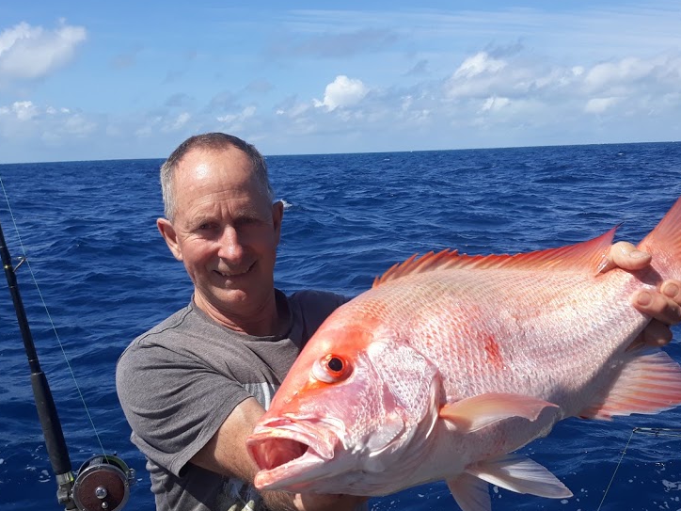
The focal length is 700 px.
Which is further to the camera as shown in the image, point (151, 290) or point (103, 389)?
point (151, 290)

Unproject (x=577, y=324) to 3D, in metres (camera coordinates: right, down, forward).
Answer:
(0.70, 0.20, 2.06)

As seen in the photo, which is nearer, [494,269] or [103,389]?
[494,269]

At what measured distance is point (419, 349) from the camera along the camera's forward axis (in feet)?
5.64

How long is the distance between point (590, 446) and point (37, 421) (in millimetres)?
5062

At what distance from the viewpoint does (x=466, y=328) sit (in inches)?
71.6

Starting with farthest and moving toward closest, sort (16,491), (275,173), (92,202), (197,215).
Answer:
(275,173), (92,202), (16,491), (197,215)

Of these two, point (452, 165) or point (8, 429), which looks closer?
point (8, 429)

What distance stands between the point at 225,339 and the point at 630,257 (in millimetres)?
1266

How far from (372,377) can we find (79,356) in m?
7.43

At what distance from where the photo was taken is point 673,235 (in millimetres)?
2218

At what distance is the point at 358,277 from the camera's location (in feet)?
32.7

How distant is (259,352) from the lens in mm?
2060

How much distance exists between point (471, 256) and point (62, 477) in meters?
2.24

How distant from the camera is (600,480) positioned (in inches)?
202

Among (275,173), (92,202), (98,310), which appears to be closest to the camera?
(98,310)

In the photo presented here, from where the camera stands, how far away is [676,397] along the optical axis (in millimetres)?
2046

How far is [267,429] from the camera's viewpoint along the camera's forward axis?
1472mm

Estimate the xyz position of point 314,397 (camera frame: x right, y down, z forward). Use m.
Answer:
(-0.06, 0.32, 1.56)

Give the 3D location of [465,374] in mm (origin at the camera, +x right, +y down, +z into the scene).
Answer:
(314, 298, 1744)

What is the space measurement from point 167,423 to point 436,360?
70cm

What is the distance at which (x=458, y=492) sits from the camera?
5.67ft

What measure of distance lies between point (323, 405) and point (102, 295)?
10.4 metres
